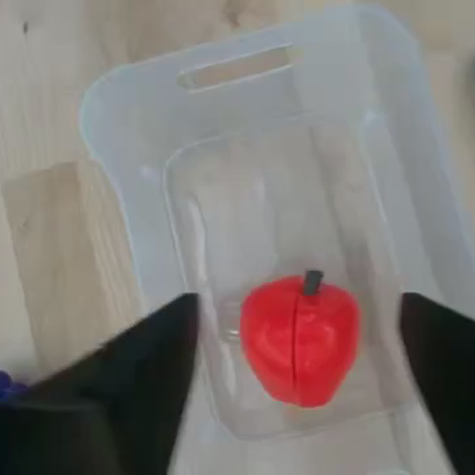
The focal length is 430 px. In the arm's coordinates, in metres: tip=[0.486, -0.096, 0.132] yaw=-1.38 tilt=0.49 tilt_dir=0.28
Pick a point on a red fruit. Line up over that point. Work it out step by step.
Red fruit: at (297, 310)
Going straight down, the gripper lands at: (297, 309)
Error right in the image ≈ 0.000 m
Error up in the image ≈ 0.000 m
Image right, in the arm's axes = (cos(yaw), sin(yaw)) = (cos(-1.38), sin(-1.38)) = (0.190, -0.982)
Image up, in the arm's axes = (-sin(yaw), cos(yaw)) = (0.982, 0.190)
Move = error right * image right + error up * image up = 0.000 * (0.190, -0.982) + 0.000 * (0.982, 0.190) = (0.000, 0.000) m
Target = tip + move = (0.486, -0.096) + (0.000, 0.000) = (0.486, -0.096) m
Length of the move = sqrt(0.000^2 + 0.000^2) = 0.000 m
Lined up before the move (within 0.02 m)? 0.000 < 0.02, so yes
